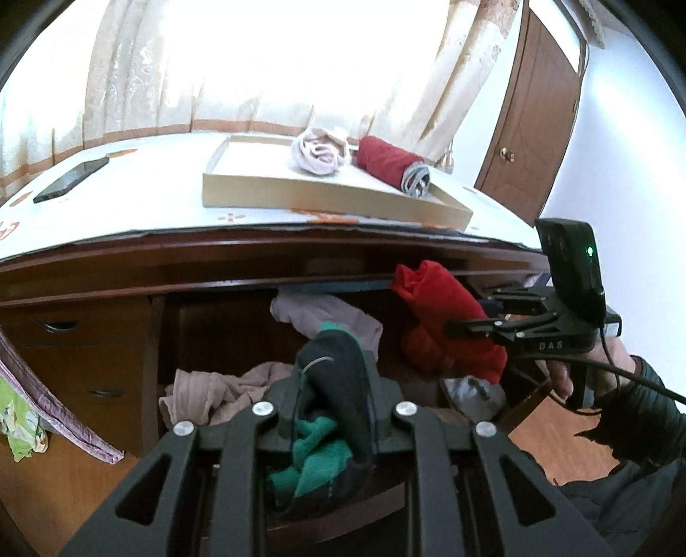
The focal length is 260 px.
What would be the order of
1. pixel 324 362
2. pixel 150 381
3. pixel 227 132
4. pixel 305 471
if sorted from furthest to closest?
pixel 227 132, pixel 150 381, pixel 324 362, pixel 305 471

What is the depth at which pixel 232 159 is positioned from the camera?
320 millimetres

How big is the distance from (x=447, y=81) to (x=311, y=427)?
3.158 feet

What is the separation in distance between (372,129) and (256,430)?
2.698ft

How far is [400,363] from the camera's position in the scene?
1.035 feet

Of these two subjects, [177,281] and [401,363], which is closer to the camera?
[177,281]

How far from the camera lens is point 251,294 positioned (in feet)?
1.116

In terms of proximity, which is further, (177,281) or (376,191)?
(376,191)

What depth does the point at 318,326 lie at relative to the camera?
0.978ft

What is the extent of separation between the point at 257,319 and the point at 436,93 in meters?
0.839

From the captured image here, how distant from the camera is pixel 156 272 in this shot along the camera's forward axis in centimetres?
16.4

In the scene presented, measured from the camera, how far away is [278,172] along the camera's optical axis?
1.005 ft

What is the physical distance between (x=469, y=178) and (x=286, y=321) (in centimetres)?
108.7

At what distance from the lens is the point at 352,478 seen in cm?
5.9

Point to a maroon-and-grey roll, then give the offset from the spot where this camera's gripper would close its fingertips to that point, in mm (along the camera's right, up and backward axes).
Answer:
(392, 165), offset (88, 227, -226)

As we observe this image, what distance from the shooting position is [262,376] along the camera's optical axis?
20.1 centimetres

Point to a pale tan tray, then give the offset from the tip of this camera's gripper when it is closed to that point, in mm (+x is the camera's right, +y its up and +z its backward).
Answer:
(326, 195), offset (-7, 119, -88)

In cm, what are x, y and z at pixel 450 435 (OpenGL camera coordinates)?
(3.5, -4.3, -6.5)

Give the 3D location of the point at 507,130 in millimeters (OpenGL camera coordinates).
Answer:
(799, 753, -843)
